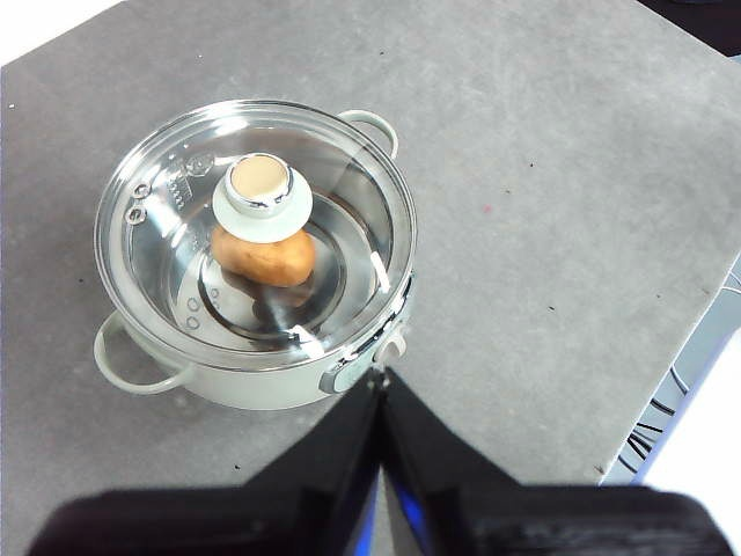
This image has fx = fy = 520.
(1) Width across the lid at x=250, y=173, please. Give it in centimeters. Reply in plain English.
Solution: It measures about 23.8 cm.
(2) What depth would a depth sensor at the camera report for the lid at x=250, y=173, in centimeters? Reply in plain English.
Solution: It's roughly 36.1 cm from the lens.
(3) the depth at the potato at x=281, y=263, in centimeters? Reply in plain English.
Solution: Roughly 43.2 cm from the viewpoint.
